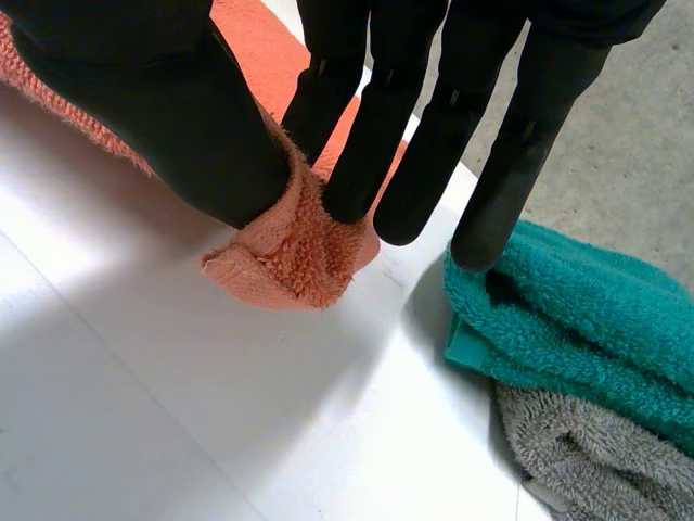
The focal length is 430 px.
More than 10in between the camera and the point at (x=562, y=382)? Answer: no
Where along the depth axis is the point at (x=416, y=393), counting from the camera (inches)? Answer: 7.7in
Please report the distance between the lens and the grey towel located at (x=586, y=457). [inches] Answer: 7.7in
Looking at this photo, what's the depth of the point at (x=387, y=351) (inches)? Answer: 8.0in
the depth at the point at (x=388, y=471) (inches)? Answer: 6.2in
